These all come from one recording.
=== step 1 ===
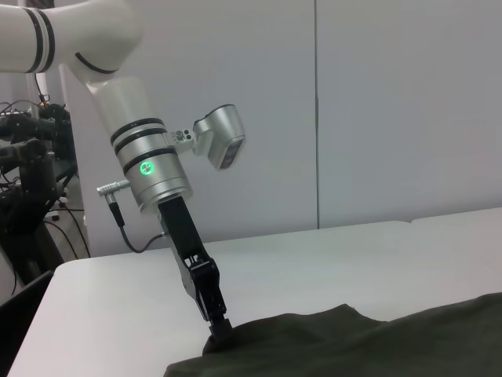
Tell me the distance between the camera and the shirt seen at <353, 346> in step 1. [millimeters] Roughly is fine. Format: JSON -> {"answer_mm": 475}
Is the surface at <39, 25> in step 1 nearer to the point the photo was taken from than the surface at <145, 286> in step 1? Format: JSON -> {"answer": true}
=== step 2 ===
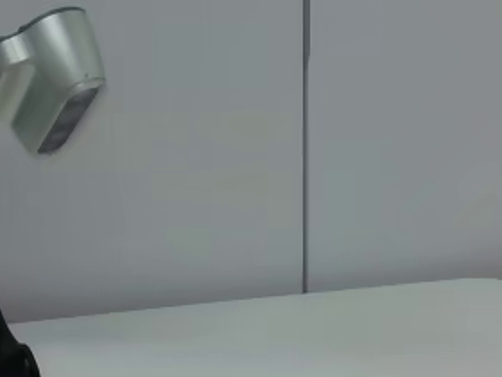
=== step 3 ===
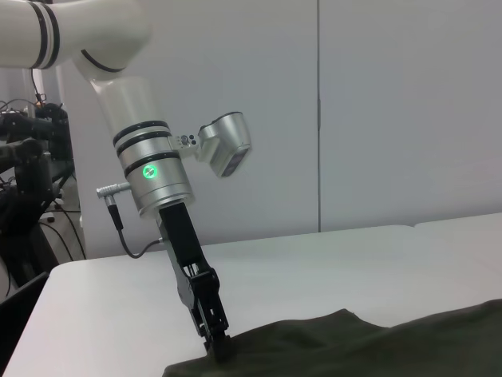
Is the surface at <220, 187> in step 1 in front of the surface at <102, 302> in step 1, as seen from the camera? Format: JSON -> {"answer": false}
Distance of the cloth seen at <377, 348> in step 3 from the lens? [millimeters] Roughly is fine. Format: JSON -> {"answer_mm": 478}
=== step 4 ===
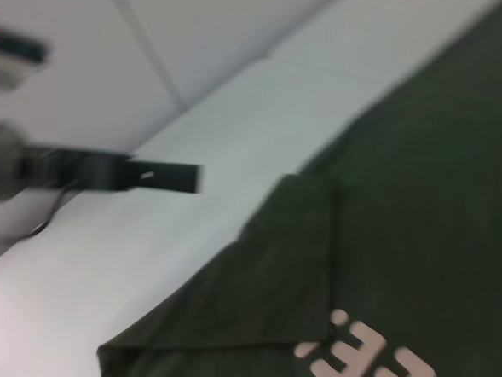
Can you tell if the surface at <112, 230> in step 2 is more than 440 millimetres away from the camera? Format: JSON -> {"answer": true}
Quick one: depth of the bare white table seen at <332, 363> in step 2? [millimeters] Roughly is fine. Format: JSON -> {"answer_mm": 708}
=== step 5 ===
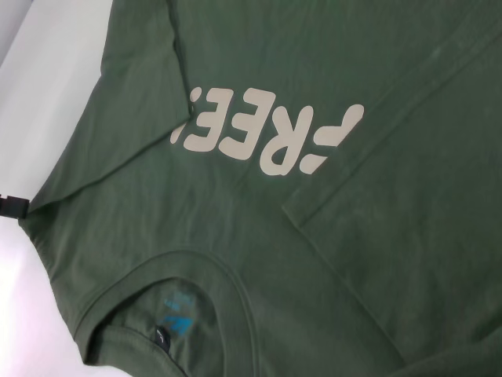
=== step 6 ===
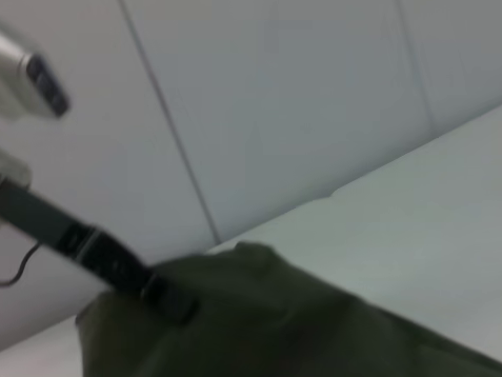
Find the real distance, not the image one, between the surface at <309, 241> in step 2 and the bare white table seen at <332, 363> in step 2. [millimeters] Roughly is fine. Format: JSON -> {"answer_mm": 165}
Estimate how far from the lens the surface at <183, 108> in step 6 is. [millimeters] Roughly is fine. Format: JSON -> {"answer_mm": 794}
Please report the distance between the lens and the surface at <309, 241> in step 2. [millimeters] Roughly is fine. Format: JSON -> {"answer_mm": 856}
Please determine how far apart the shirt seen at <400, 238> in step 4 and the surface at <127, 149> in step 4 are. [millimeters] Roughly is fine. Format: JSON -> {"answer_mm": 527}
